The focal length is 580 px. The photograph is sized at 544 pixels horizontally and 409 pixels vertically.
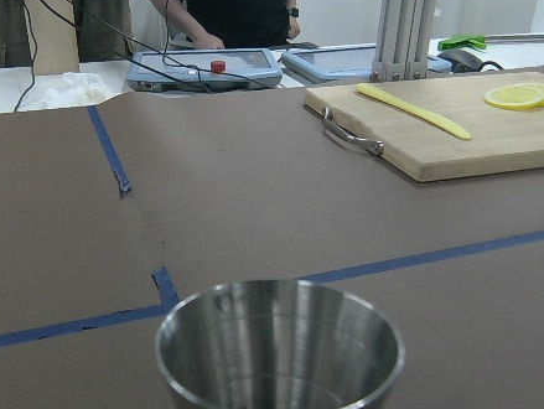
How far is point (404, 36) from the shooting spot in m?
0.725

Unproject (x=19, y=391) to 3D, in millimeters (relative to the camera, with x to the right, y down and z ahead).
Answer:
(-117, 86, 258)

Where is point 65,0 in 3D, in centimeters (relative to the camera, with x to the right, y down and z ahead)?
(-41.6, -41.0, 113.7)

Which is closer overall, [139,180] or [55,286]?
[55,286]

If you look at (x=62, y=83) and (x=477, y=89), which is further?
(x=62, y=83)

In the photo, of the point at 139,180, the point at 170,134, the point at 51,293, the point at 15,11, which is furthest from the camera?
the point at 15,11

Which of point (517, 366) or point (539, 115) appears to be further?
point (539, 115)

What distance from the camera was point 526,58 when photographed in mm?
1412

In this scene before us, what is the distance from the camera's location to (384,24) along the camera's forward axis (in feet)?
2.364

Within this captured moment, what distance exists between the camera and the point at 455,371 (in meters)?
0.287

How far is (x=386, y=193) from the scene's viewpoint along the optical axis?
0.466 meters

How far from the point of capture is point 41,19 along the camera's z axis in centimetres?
112.1

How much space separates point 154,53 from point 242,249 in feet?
3.107

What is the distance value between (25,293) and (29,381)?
7.6 centimetres

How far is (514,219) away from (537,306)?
4.30 inches

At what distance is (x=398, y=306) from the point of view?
0.331 metres

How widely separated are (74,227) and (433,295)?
0.791ft

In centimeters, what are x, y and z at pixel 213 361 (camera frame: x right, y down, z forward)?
(-2.1, 5.5, 20.2)

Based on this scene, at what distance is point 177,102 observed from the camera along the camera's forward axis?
0.665m

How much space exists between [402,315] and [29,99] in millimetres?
874

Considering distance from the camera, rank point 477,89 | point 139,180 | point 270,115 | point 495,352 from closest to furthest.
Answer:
point 495,352 → point 139,180 → point 270,115 → point 477,89

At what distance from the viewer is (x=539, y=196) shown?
18.57 inches

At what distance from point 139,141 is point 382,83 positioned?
0.304 m
